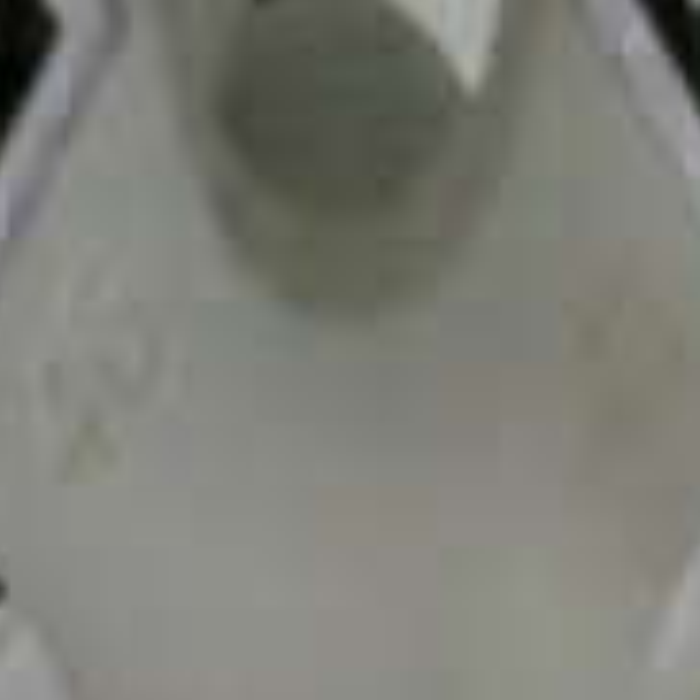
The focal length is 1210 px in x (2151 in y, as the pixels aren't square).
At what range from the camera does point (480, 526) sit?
0.285ft

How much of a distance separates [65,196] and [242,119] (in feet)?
0.13

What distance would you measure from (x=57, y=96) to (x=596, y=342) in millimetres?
38

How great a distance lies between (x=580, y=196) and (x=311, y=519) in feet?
0.07

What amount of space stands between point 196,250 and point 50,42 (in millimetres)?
12

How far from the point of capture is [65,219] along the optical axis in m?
0.08

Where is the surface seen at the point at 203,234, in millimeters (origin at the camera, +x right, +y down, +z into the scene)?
(-10, -4, 82)

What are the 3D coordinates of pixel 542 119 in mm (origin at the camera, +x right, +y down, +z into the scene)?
(13, -9, 82)

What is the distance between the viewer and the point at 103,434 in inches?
3.31

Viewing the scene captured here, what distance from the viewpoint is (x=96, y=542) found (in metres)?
0.09

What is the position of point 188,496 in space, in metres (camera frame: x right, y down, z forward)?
(-0.011, 0.006, 0.085)

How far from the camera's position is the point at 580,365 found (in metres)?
0.09

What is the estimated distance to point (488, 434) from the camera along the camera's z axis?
0.09 meters

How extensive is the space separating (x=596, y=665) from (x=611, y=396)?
1.2 centimetres

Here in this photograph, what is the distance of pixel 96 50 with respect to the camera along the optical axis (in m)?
0.08

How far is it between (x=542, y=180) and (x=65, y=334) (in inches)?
1.30

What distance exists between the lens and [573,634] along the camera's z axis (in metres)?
0.09

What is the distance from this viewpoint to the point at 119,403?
3.30 inches
